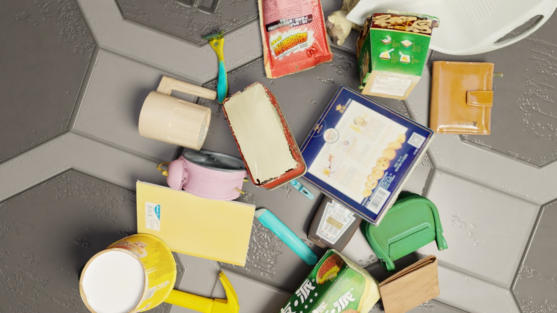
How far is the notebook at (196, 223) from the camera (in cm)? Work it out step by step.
Edge pixels: (136, 211), (250, 235)
Physical size across the view ≈ 20.7 cm
Apparent size = sqrt((250 - 136)^2 + (235 - 211)^2) = 116 px
Focal length ≈ 400 px
Depth = focal length * physical size / apparent size = 400 * 20.7 / 116 = 71.4 cm
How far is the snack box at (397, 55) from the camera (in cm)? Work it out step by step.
Edge pixels: (397, 11), (397, 99)
Physical size across the view ≈ 14.6 cm
Apparent size = 99 - 11 = 88 px
Depth = focal length * physical size / apparent size = 400 * 14.6 / 88 = 66.4 cm
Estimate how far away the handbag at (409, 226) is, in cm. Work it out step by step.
Edge pixels: (367, 242), (438, 212)
Physical size across the view ≈ 13.7 cm
Apparent size = sqrt((438 - 367)^2 + (242 - 212)^2) = 77 px
Depth = focal length * physical size / apparent size = 400 * 13.7 / 77 = 71.2 cm
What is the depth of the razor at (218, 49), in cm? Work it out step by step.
Edge pixels: (214, 33), (220, 103)
Physical size across the view ≈ 12.9 cm
Apparent size = sqrt((220 - 214)^2 + (103 - 33)^2) = 70 px
Depth = focal length * physical size / apparent size = 400 * 12.9 / 70 = 73.7 cm
